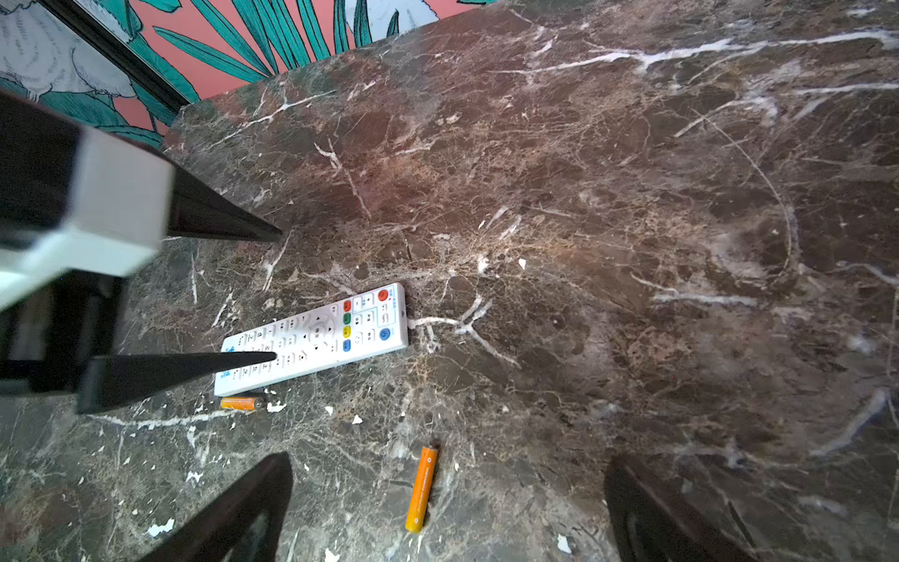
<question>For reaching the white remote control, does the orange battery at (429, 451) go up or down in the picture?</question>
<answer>Up.</answer>
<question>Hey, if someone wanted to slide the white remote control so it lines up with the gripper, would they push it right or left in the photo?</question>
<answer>Right.</answer>
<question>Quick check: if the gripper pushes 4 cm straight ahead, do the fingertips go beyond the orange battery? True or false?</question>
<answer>False.</answer>
